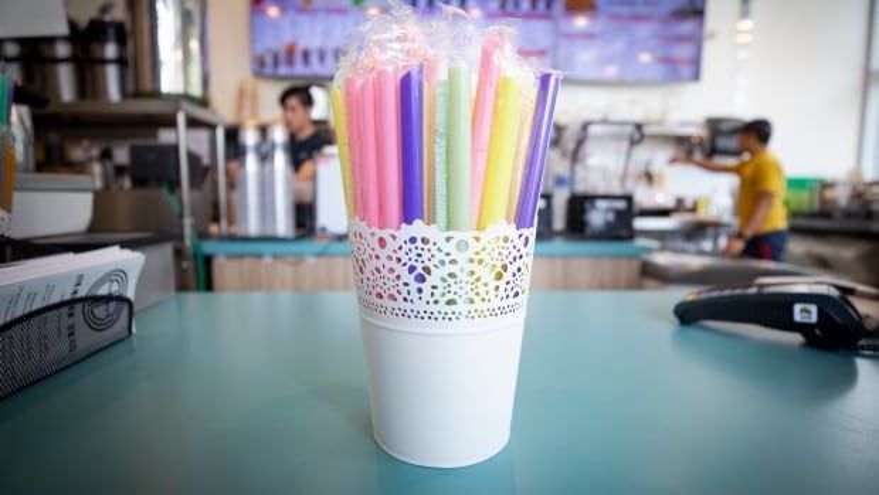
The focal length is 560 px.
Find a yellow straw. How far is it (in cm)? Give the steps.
Location: (501, 151)
Opposite edges: (486, 227), (512, 75)
Size in pixels = √((512 - 486)² + (227 - 75)²) = 154 px
True size ≈ 8.5 cm
Distance = focal length · true size / size in pixels = 560 · 8.5 / 154 = 30.9 cm
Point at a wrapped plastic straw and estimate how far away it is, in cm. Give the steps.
Location: (485, 111)
Opposite edges: (472, 223), (496, 29)
Size in pixels = √((496 - 472)² + (223 - 29)²) = 195 px
True size ≈ 10.7 cm
Distance = focal length · true size / size in pixels = 560 · 10.7 / 195 = 30.7 cm
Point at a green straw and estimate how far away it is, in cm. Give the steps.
Location: (458, 148)
Opposite edges: (458, 63), (458, 229)
Size in pixels = 229 - 63 = 166 px
True size ≈ 8.9 cm
Distance = focal length · true size / size in pixels = 560 · 8.9 / 166 = 30.0 cm
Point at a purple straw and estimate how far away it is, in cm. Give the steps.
Location: (411, 143)
Opposite edges: (411, 223), (413, 67)
Size in pixels = √((413 - 411)² + (223 - 67)²) = 156 px
True size ≈ 8.5 cm
Distance = focal length · true size / size in pixels = 560 · 8.5 / 156 = 30.5 cm
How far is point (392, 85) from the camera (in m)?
0.30
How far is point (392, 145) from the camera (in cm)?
30.9
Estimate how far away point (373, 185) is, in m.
0.32
